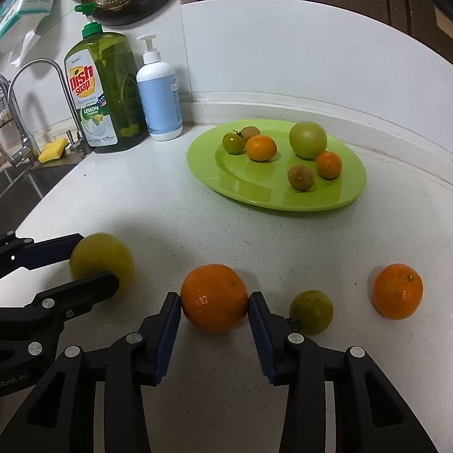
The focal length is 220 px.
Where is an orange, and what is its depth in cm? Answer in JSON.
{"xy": [214, 296], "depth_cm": 10.8}
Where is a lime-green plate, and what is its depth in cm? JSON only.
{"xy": [262, 184], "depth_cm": 21.2}
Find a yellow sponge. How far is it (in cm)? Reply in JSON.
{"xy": [53, 150], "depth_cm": 39.6}
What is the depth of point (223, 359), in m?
0.116
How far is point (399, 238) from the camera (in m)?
0.159
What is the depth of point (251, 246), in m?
0.170
